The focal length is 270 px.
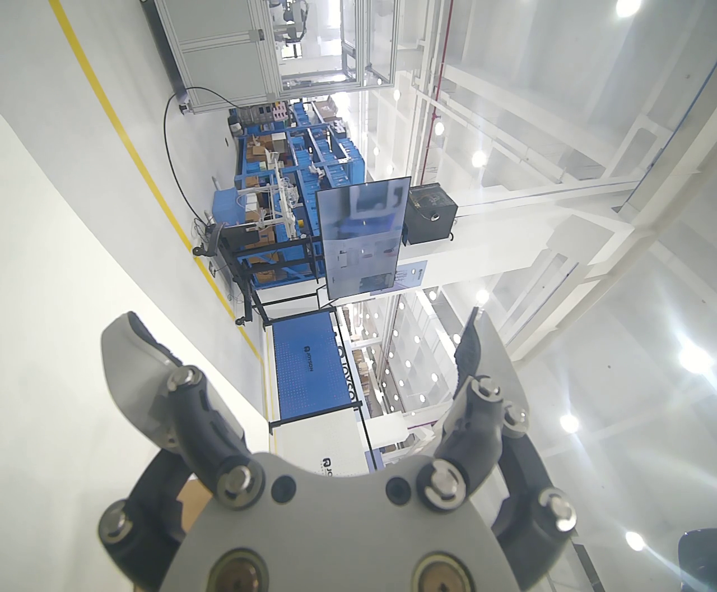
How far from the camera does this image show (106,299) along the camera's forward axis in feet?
1.02

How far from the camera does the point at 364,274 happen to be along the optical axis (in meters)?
3.01

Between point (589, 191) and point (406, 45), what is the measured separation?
3.70m

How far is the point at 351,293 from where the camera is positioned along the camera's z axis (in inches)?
125.89

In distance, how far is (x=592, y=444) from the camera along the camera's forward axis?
13.150ft

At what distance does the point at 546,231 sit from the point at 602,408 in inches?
114.05

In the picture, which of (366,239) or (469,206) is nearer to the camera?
(366,239)

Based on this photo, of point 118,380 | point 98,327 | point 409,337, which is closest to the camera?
point 118,380

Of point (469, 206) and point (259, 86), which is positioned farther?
point (469, 206)

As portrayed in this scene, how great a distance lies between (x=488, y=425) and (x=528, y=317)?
5543mm

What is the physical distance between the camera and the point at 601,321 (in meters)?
4.04

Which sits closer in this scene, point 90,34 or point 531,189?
point 90,34

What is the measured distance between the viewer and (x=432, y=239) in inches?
144.89

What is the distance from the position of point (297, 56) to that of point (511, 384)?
493.5cm

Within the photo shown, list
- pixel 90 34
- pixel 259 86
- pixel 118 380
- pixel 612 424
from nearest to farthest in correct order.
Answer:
pixel 118 380 < pixel 90 34 < pixel 259 86 < pixel 612 424

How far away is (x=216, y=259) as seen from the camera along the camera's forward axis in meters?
2.57

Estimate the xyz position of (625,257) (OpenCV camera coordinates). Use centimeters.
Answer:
(432.8, -67.5, 382.5)

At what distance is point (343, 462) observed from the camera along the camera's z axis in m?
2.88

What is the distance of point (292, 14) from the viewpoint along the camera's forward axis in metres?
2.76

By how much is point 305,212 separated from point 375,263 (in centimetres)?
112.4

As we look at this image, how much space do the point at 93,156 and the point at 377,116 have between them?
561.7 centimetres

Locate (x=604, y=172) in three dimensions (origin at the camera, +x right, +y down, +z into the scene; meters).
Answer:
(3.840, -1.890, 3.656)

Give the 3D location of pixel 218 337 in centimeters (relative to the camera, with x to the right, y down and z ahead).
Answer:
(-105.5, 30.7, 226.6)
